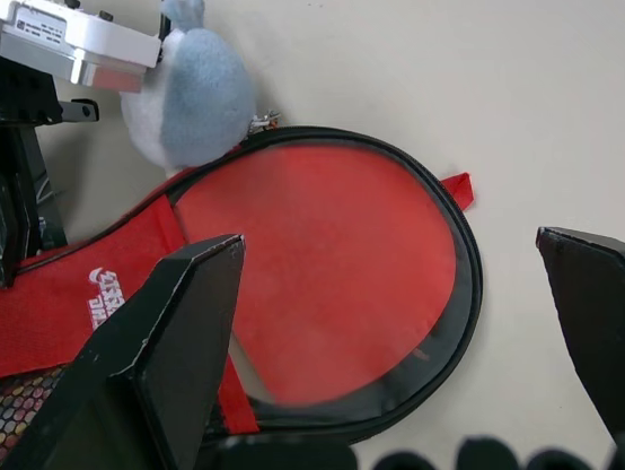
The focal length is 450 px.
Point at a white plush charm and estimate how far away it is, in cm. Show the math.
Location: (191, 114)
Endpoints: (125, 120), (233, 51)
Size in the image = √((233 - 125)² + (120 - 51)²) = 128 px
True size ≈ 6.9 cm
Depth = focal length · true size / size in the image = 450 · 6.9 / 128 = 24.3 cm
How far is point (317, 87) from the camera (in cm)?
31.6
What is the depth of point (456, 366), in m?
0.224
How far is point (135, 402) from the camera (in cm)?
5.8
